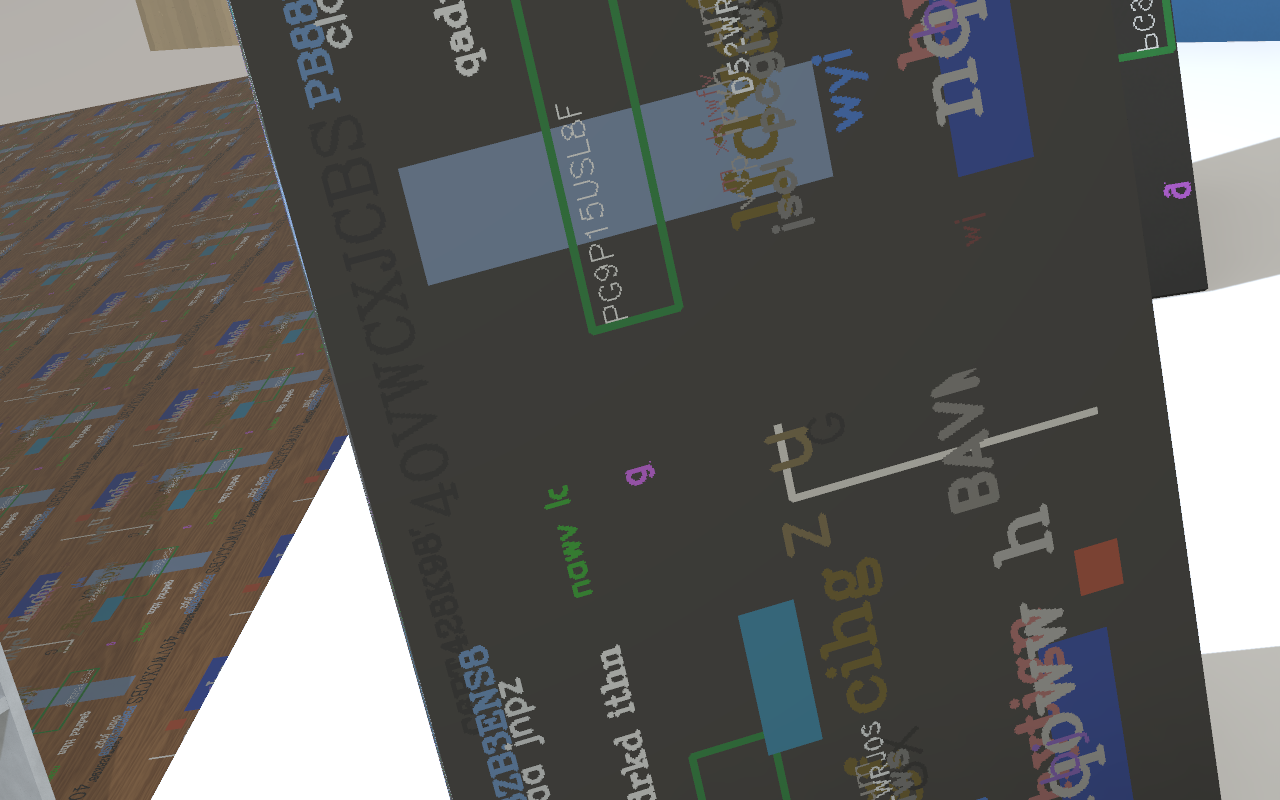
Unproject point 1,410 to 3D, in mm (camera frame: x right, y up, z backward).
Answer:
(-895, -15, -3076)

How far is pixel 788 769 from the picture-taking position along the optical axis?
0.900 feet

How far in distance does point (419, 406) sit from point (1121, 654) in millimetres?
97

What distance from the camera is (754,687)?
270mm

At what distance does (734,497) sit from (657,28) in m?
0.057

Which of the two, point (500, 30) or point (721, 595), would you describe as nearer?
point (500, 30)

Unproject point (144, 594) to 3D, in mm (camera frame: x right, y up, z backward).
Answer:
(-528, -207, -2337)

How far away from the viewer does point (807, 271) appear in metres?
0.255

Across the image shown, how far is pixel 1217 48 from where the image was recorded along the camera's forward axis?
69.5 centimetres

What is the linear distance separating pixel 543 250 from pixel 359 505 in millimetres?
246

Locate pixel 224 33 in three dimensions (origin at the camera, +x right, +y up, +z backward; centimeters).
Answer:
(-106.9, 94.3, -564.9)

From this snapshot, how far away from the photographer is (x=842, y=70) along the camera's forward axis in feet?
0.816

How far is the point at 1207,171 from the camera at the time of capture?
0.579m

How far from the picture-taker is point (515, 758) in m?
0.266

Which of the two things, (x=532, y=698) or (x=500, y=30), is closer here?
(x=500, y=30)

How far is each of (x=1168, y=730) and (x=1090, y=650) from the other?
1.7 cm

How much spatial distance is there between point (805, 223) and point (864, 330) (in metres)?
0.015

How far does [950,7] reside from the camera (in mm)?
249

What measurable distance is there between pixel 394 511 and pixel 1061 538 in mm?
83

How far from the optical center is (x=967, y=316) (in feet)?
0.857
